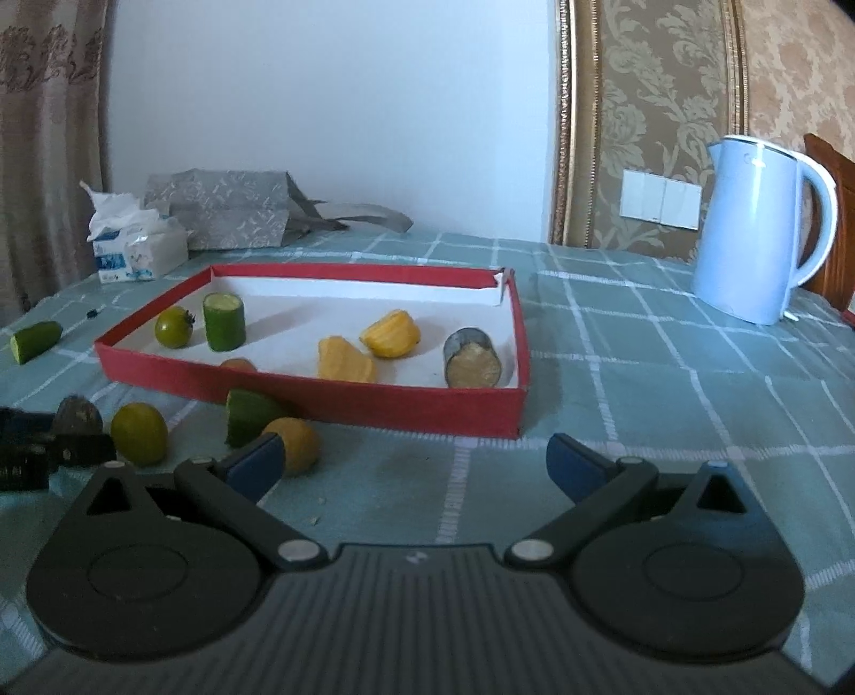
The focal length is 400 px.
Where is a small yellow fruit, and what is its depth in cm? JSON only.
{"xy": [396, 334], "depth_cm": 28.1}
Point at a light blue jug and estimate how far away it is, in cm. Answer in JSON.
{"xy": [746, 271], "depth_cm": 36.3}
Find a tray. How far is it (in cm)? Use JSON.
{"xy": [295, 305], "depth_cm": 37.2}
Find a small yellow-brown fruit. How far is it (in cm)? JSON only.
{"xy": [301, 440], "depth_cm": 18.2}
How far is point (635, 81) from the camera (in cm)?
52.8
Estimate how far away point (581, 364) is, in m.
0.29
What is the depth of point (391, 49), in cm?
66.2
